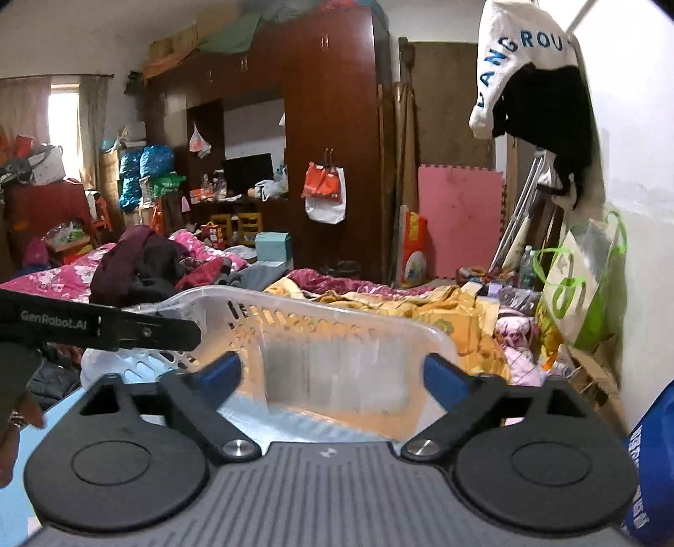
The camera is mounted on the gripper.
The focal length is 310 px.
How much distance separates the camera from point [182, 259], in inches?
~48.4in

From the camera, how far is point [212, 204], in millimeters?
~2790mm

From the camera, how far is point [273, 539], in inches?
~1.4in

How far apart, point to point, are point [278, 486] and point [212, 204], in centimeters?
~307.5cm

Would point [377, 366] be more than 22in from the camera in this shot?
no

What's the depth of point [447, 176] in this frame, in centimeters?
~233.1cm

